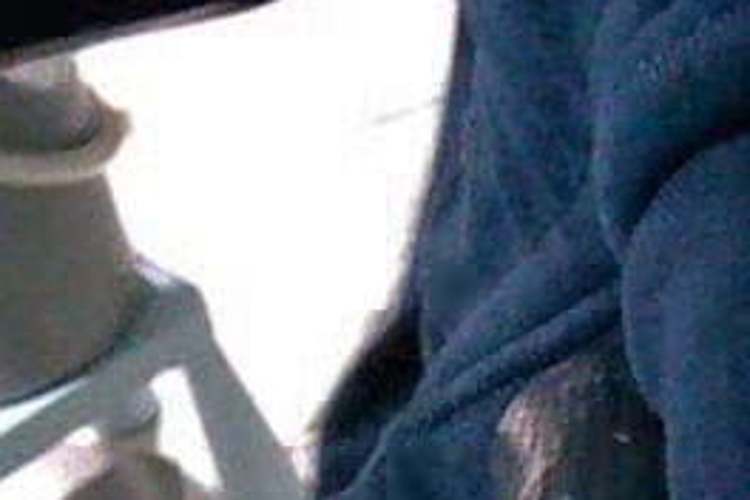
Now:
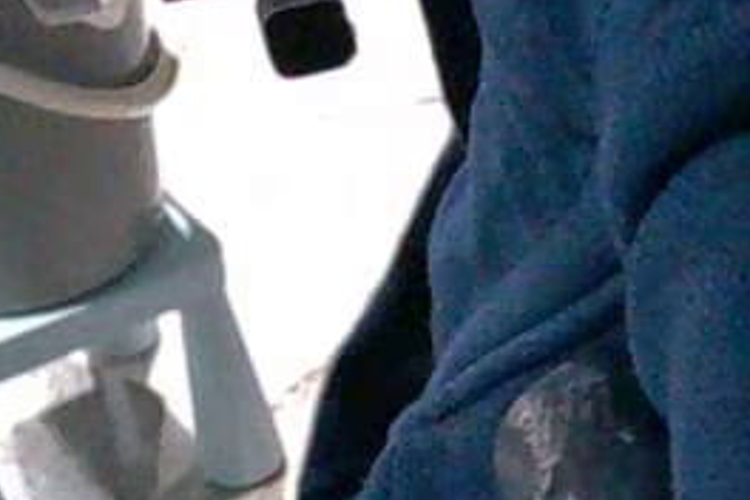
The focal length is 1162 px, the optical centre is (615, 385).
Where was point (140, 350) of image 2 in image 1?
[145, 419]
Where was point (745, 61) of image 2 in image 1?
on the gripper
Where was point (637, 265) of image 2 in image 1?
on the gripper
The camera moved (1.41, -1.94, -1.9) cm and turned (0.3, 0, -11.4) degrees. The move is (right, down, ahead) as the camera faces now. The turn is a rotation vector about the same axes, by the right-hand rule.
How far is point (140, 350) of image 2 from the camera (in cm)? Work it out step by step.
Same point in image 1: (145, 419)
Lens distortion: small
Corrected for the turn = (145, 419) rotated by (-0.3, 0, 11.4) degrees = (147, 331)
Disparity in y = 331 - 350 = -19 px
Pixels from centre = 331 - 385 = -54 px
Depth = (focal length · move down - pixels from centre · move ahead) / disparity = (1162 · (-1.94) - (-54) · (-1.9)) / (-19) = (-2254.28 - 102.6) / (-19) = -2356.88 / (-19) = 124.0 cm
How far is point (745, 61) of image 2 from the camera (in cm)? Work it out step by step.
Same point in image 1: it moves with the camera, so can't triangulate
Depth by eye ≈ 6.9 cm
